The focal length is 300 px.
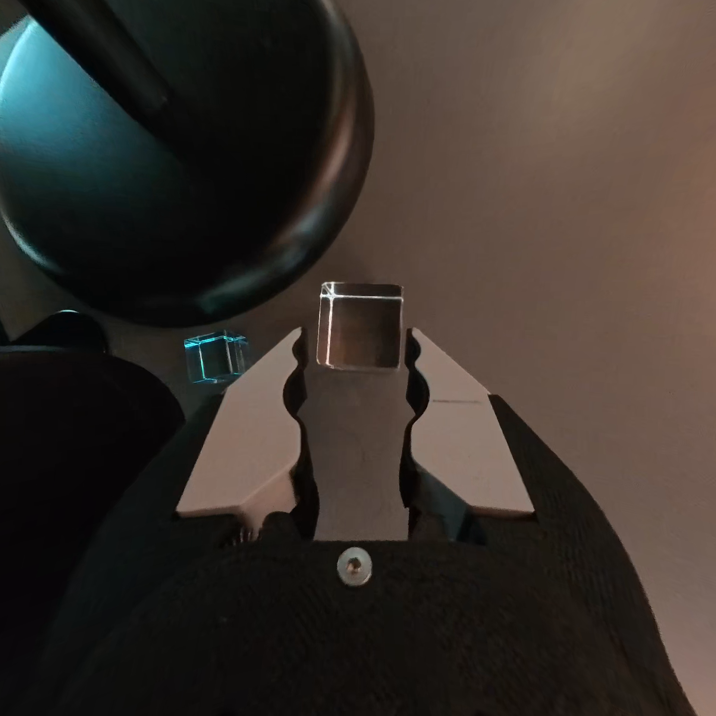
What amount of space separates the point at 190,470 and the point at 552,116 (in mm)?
242

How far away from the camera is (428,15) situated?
186mm

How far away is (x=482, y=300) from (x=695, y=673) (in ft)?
0.642

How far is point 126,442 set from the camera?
0.323ft

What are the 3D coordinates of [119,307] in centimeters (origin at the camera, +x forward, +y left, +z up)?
(17.6, 14.0, 3.0)

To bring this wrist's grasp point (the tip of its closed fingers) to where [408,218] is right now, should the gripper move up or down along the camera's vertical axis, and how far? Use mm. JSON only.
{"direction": "up", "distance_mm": 68}

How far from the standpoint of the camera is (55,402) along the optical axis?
0.094 m

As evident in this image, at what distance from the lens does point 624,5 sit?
170 mm

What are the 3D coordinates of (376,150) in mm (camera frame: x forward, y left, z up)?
(182, -11, 126)

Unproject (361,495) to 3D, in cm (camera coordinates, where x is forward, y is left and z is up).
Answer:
(16.4, -0.2, -7.5)

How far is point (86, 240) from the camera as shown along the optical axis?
169 millimetres

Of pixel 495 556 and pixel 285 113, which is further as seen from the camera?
pixel 285 113

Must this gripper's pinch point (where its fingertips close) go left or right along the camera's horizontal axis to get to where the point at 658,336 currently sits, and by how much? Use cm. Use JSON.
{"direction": "right", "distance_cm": 15.2}

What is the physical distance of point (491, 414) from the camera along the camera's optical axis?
8.6 centimetres

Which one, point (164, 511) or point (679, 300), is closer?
point (164, 511)

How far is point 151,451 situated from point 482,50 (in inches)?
10.60

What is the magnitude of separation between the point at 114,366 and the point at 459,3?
0.905 feet

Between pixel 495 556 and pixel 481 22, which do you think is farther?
pixel 481 22

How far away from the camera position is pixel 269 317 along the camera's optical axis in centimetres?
18.1

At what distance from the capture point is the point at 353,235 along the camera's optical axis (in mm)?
179

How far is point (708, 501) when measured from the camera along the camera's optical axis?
14.1 centimetres

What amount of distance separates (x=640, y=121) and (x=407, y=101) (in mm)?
128

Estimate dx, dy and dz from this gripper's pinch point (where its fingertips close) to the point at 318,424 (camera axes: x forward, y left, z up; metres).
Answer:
(0.018, 0.022, -0.052)

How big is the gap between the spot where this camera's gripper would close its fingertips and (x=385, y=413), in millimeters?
49

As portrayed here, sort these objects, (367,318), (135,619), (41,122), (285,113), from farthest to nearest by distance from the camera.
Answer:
(41,122) > (285,113) > (367,318) > (135,619)

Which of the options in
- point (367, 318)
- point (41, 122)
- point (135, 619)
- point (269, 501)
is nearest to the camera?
point (135, 619)

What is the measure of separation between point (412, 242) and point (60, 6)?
0.176 m
